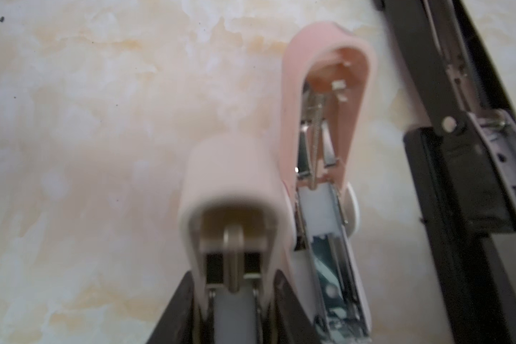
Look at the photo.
Question: After img = np.flipud(img), which side of the bare metal channel at (333, 267) is the black stapler at (485, 155) on, right or left?
A) right
B) left
Answer: A

Question: Which image direction, left or right, takes a centred tool away from the black stapler at (485, 155)?
A) right
B) left
Answer: B

Question: If this picture were rotated 90 degrees clockwise, which of the bare metal channel at (333, 267) or the black stapler at (485, 155) would be further left?
A) the bare metal channel
B) the black stapler
Answer: A

